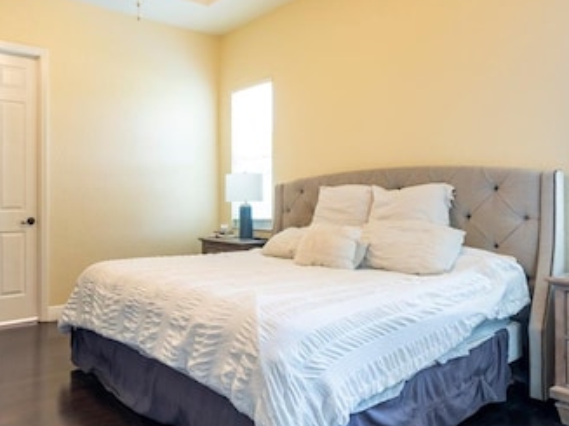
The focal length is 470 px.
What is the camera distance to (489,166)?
3199mm

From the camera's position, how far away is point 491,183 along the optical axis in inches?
123

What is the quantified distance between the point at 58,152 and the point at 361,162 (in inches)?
101

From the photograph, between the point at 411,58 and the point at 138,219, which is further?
the point at 138,219

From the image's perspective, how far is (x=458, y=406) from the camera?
7.50ft

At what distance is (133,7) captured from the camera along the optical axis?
4283 millimetres

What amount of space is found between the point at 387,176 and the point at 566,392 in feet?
5.46

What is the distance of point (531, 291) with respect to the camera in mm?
2858

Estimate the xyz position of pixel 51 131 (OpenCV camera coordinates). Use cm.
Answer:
(-205, -72, 387)

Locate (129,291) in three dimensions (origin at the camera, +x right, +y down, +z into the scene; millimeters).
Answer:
(-759, 382, 2177)

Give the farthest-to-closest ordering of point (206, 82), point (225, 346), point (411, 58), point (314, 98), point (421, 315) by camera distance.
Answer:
point (206, 82), point (314, 98), point (411, 58), point (421, 315), point (225, 346)

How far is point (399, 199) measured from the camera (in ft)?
10.4

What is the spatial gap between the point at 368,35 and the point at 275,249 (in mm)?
1798

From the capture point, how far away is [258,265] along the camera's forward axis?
284cm

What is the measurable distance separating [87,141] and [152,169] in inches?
27.7

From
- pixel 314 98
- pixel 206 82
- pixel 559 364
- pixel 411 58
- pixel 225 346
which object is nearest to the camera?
pixel 225 346

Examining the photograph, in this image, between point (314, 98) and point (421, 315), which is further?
point (314, 98)

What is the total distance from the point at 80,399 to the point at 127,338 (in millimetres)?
585

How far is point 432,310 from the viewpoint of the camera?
212 cm

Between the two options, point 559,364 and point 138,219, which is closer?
point 559,364

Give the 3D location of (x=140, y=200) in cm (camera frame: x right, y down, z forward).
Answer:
(-144, -12, 449)

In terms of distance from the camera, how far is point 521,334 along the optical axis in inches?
112

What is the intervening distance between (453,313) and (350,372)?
743 mm
